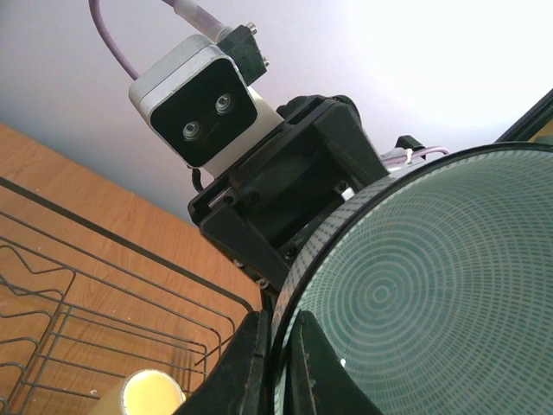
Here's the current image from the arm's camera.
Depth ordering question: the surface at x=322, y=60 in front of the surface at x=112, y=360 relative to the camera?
no
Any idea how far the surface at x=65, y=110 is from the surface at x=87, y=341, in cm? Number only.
47.9
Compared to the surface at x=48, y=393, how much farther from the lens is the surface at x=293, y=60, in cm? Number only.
33.2
